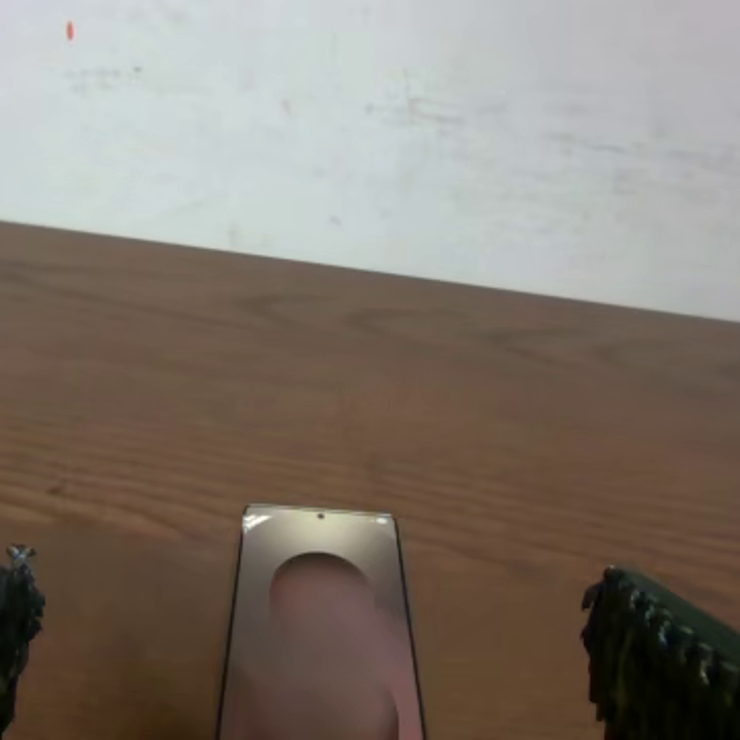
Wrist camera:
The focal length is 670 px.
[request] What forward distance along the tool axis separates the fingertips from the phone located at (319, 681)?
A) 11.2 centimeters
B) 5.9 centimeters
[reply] A)
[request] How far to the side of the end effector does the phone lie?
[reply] 0.3 centimeters to the right
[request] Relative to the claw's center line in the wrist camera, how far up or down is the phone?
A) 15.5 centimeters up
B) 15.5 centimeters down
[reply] B)
